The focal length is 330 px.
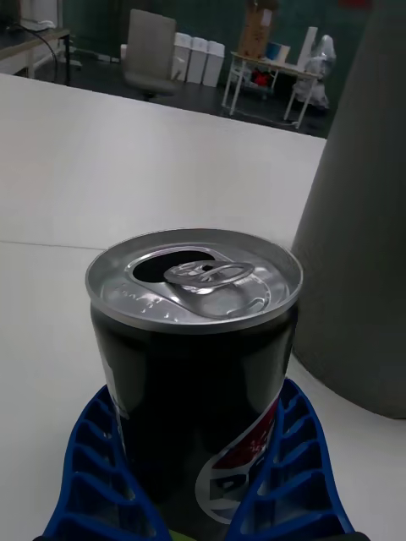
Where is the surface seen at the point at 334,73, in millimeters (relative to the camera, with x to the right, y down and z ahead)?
(1929, -2886, 4786)

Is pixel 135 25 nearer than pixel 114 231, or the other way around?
pixel 114 231

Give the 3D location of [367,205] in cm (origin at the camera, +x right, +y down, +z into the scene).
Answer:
(8.6, -3.5, 17.2)

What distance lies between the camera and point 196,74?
5057 mm

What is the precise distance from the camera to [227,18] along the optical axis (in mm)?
4692

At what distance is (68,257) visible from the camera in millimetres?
285

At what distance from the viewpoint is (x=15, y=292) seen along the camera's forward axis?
0.241 m

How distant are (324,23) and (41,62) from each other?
364.9 centimetres

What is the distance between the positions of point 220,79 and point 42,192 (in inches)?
220.61

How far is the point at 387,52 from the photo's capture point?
14.9 cm

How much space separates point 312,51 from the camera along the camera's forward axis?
178.87 inches

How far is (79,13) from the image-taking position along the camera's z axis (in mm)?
4473

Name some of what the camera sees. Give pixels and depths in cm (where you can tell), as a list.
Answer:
- gray bin (364, 220): 17.6 cm
- can (200, 373)

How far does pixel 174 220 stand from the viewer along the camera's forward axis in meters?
0.376

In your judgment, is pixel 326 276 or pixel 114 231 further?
pixel 114 231

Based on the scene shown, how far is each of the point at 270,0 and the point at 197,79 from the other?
1500 mm

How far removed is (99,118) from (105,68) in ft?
16.664

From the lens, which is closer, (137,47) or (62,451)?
(62,451)
